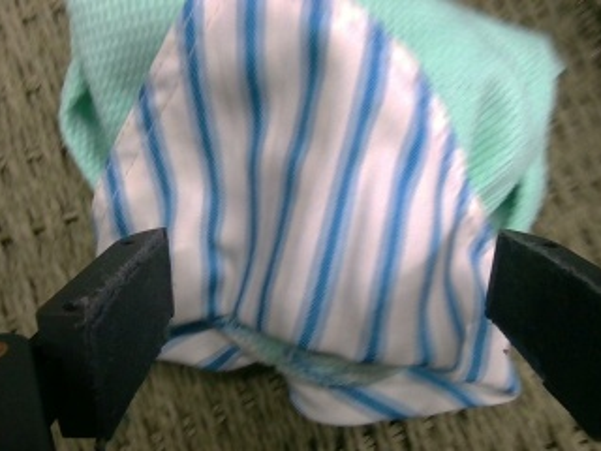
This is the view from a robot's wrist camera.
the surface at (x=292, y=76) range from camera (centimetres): 10
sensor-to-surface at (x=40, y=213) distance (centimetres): 14
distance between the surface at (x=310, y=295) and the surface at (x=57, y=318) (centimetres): 6
